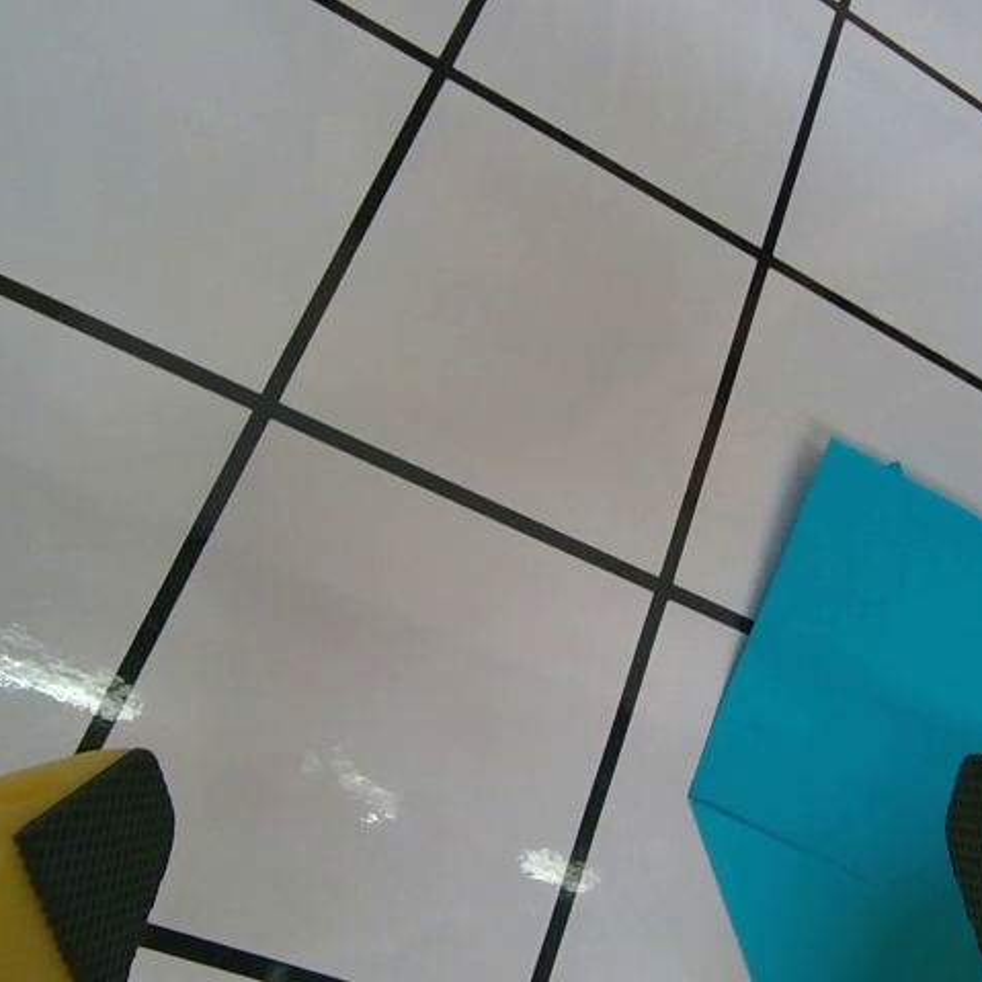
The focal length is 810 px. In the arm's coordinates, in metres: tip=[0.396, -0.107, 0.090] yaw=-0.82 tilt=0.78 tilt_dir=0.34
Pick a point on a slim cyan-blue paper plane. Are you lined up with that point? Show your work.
Slim cyan-blue paper plane: at (917, 642)
Spot straight below the gripper: (411, 748)
Error right in the picture: about 0.135 m
Error up in the picture: about 0.024 m
Picture right, in the arm's axes = (cos(yaw), sin(yaw)) = (cos(-0.82), sin(-0.82)) = (0.682, -0.731)
Picture up, in the arm's axes = (-sin(yaw), cos(yaw)) = (0.731, 0.682)
Move = error right * picture right + error up * picture up = 0.135 * (0.682, -0.731) + 0.024 * (0.731, 0.682) = (0.110, -0.082) m
New position = tip + move = (0.396, -0.107) + (0.110, -0.082) = (0.506, -0.189) m
Length of the move = sqrt(0.110^2 + (-0.082)^2) = 0.137 m
Lined up (within 0.02 m)? 0.137 >= 0.02, so no
